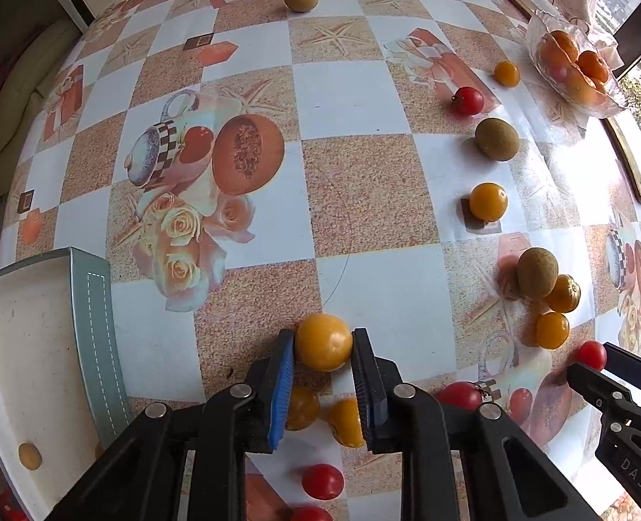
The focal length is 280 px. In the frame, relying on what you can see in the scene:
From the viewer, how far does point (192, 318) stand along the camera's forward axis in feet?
0.428

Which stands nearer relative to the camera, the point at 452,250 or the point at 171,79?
the point at 452,250

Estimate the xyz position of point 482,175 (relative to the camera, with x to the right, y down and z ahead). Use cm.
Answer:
(9.6, -5.1, 14.2)

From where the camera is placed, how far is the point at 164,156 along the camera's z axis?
0.146 metres

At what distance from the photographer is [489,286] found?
0.433ft

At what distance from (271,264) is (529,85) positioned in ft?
0.843

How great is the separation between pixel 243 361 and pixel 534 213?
188 mm

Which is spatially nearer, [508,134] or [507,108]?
[508,134]

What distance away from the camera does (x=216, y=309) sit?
0.431ft

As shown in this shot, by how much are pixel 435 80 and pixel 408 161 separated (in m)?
0.077

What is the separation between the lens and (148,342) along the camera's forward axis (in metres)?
0.128

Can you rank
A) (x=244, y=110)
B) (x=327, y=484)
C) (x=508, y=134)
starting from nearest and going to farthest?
(x=327, y=484)
(x=508, y=134)
(x=244, y=110)

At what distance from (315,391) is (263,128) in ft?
0.470

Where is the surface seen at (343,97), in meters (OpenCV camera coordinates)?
(0.014, -0.099, 0.151)

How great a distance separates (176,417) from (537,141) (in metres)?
0.256

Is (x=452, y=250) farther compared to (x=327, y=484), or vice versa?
(x=452, y=250)

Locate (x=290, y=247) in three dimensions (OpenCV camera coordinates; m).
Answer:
(-0.014, -0.006, 0.136)

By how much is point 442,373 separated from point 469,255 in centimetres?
6.3

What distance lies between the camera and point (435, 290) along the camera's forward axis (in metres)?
0.132

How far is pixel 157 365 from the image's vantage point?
12.6cm

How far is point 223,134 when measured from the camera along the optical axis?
0.485 feet

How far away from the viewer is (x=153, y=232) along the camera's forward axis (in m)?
0.138

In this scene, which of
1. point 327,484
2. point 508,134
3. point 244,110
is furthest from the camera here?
point 244,110
